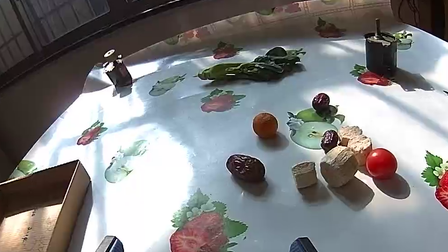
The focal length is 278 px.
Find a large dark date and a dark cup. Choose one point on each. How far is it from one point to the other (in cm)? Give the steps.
Large dark date: pixel (245, 167), depth ≈ 27.9 cm
Dark cup: pixel (381, 54), depth ≈ 35.3 cm
Difference across the image ≈ 30.4 cm
Depth difference = 35.3 - 27.9 = 7.4 cm
Straight-line distance = √(difference across the image² + depth difference²) = √(30.4² + 7.4²) = 31.3 cm
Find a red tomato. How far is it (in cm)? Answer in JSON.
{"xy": [381, 163], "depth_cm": 22.3}
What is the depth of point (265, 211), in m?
0.256
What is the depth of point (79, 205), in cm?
34.1
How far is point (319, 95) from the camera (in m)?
0.346
